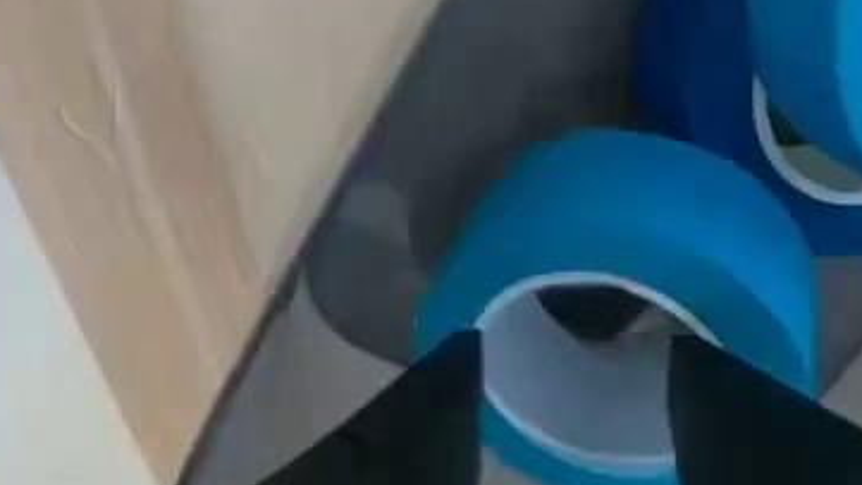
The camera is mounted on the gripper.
Horizontal side of the fingertips where the blue tape roll at (698,94) appears: right
Considering only the image's vertical axis, the way the blue tape roll at (698,94) lies from the bright-blue tape roll at (617,211) is up.
